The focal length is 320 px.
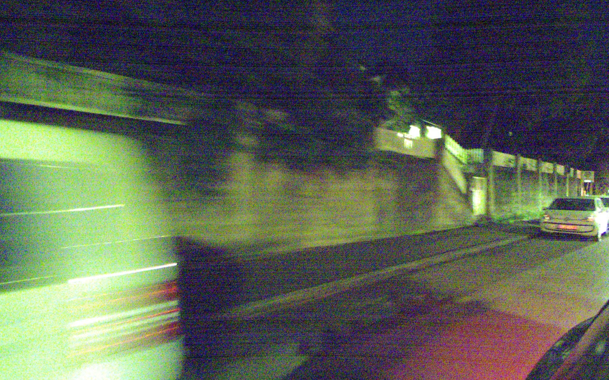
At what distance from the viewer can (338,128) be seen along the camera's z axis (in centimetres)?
784

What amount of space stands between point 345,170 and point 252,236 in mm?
3022

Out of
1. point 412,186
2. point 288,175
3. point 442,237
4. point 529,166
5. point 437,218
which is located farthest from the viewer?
point 529,166

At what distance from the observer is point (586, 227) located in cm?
1090

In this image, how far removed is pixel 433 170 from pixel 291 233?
648 centimetres

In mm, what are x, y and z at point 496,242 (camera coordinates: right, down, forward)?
(5464, 1435, 9309)

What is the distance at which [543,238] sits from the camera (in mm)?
10853

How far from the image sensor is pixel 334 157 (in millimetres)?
7541

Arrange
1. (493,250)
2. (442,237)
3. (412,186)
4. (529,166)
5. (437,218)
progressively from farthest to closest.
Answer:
(529,166) → (437,218) → (412,186) → (442,237) → (493,250)

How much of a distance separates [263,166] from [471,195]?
10.1 m

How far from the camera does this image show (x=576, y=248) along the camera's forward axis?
8.98 metres

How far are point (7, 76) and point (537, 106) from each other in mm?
27684

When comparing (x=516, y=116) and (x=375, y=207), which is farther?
(x=516, y=116)

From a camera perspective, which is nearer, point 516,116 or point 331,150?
point 331,150

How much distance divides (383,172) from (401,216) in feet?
5.13

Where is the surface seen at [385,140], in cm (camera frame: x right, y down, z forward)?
(240, -143, 967)

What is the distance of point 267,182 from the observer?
22.4ft

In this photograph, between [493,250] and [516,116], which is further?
[516,116]

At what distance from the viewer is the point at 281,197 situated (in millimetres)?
7028

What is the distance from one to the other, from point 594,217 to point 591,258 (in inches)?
186

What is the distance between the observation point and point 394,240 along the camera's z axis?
871 centimetres

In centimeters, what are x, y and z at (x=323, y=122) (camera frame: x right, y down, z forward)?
(40, -142, 702)

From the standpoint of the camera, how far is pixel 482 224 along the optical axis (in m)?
13.1
